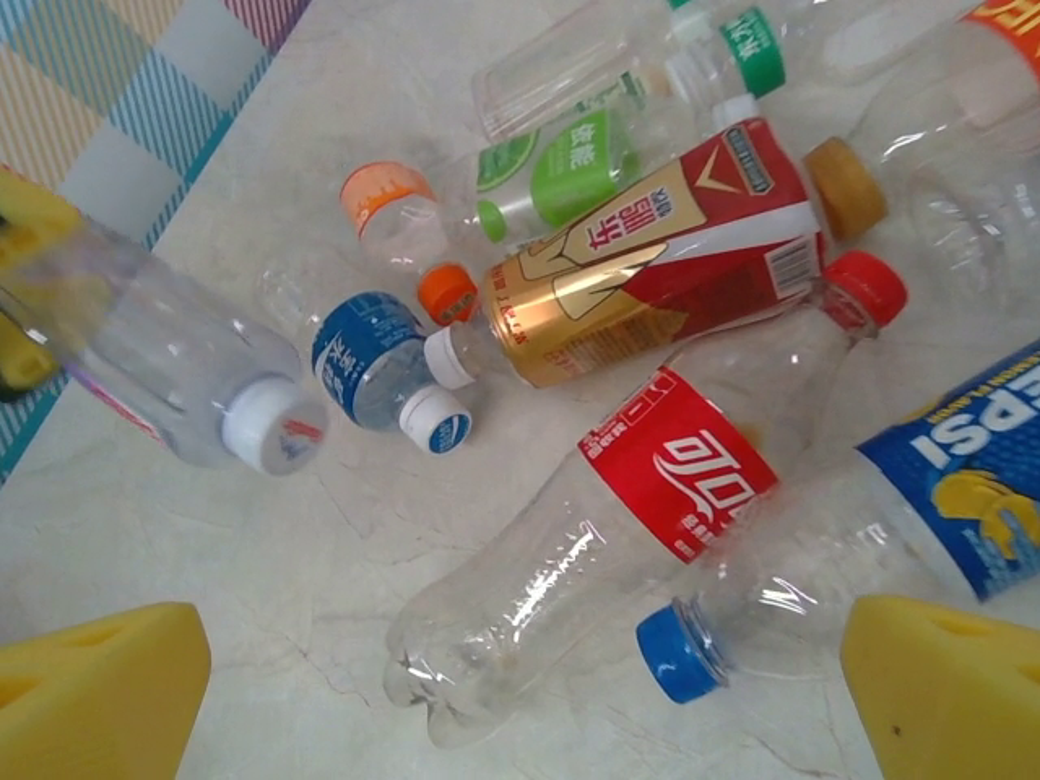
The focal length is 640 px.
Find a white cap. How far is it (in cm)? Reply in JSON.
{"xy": [277, 423], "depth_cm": 21.1}
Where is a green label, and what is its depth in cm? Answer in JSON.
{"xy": [749, 36], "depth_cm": 29.4}
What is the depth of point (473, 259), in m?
0.35
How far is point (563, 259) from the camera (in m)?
0.27
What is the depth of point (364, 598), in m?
0.33
